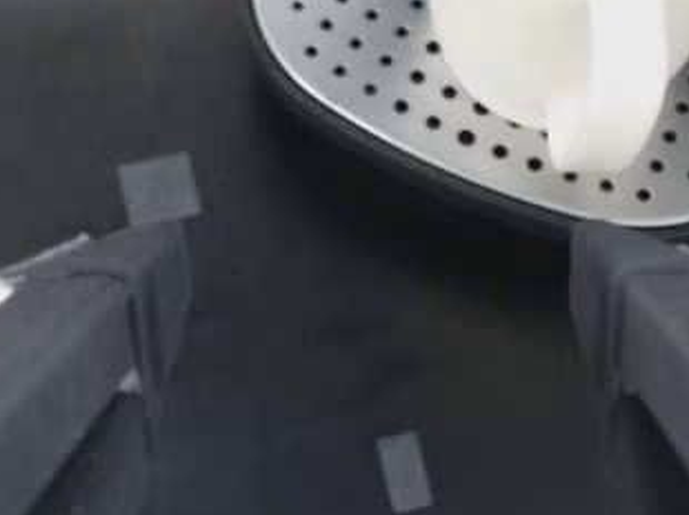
### Depth reading at the spot at pixel 283,480 in meters? Tell me briefly.
The z-distance from the camera to the spot at pixel 283,480 is 0.349 m.

### Depth reading at the spot at pixel 387,300 in meters? Tell me briefly.
The z-distance from the camera to the spot at pixel 387,300 is 0.369 m.

### Depth reading at the spot at pixel 301,78 in meters? Tell me briefly.
The z-distance from the camera to the spot at pixel 301,78 is 0.358 m.

### Depth reading at the spot at pixel 343,487 in meters? Tell me briefly.
The z-distance from the camera to the spot at pixel 343,487 is 0.349 m.

### Depth reading at the spot at pixel 218,74 in meters? Tell me briefly.
The z-distance from the camera to the spot at pixel 218,74 is 0.396 m.

